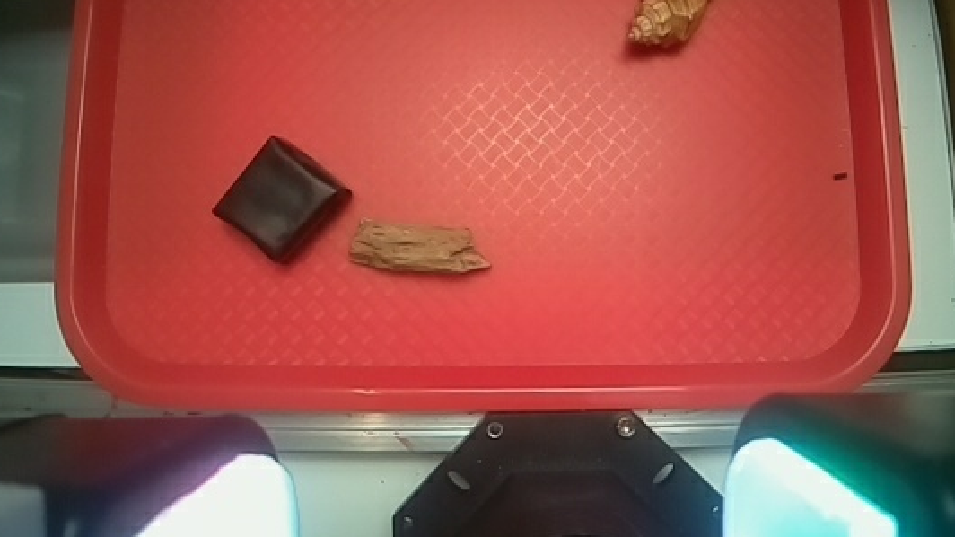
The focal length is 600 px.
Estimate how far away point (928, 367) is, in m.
0.279
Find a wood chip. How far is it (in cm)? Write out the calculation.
Pixel: (417, 250)
Edges: (351, 243), (484, 255)
Span in pixels = √((484 − 351)² + (255 − 243)²) = 134 px
Real span ≈ 6.3 cm
Depth = focal length × real span ÷ span in pixels = 600 × 6.3 ÷ 134 = 28.2 cm
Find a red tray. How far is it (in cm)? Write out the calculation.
Pixel: (483, 369)
Edges: (66, 118), (895, 106)
Span in pixels = √((895 − 66)² + (118 − 106)²) = 829 px
Real span ≈ 40.6 cm
Depth = focal length × real span ÷ span in pixels = 600 × 40.6 ÷ 829 = 29.4 cm
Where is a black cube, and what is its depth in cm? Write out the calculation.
Pixel: (280, 198)
Edges: (252, 239), (314, 162)
Span in pixels = √((314 − 252)² + (239 − 162)²) = 99 px
Real span ≈ 4.6 cm
Depth = focal length × real span ÷ span in pixels = 600 × 4.6 ÷ 99 = 27.9 cm
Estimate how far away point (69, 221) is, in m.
0.278
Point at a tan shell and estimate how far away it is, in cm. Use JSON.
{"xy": [681, 2], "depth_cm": 27.6}
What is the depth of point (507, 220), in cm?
28.9
